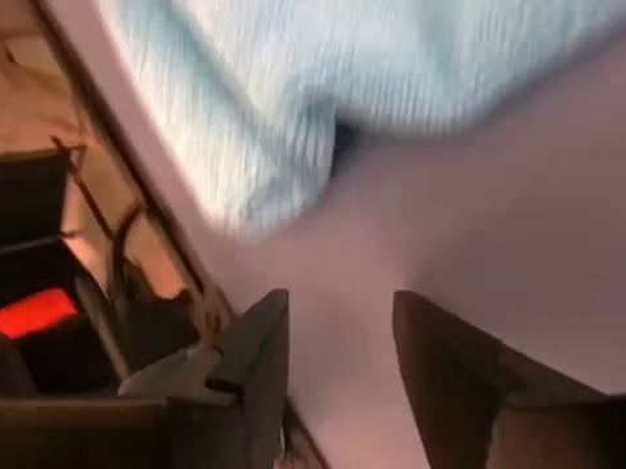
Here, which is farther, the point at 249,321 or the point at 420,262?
the point at 420,262

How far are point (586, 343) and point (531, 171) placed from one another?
44 millimetres

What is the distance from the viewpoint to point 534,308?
11.0cm

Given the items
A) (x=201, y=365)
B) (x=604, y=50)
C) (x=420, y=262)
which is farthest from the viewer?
(x=420, y=262)

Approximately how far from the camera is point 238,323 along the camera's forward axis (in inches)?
3.24

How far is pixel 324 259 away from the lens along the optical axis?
15.2cm

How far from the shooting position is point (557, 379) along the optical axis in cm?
6.3

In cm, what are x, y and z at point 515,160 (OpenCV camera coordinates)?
(5.1, -1.9, 10.8)

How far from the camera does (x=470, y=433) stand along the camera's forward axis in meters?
0.067

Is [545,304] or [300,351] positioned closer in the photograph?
[545,304]

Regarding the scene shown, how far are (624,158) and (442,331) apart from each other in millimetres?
58

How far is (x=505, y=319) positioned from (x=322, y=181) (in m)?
0.065

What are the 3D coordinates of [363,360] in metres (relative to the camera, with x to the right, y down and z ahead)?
(0.017, 0.044, 0.148)

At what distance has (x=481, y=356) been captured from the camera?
70mm

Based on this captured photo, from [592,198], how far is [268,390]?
0.085 meters

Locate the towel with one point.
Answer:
(298, 91)

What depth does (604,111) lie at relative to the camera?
9.5cm

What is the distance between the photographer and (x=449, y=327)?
0.082 metres
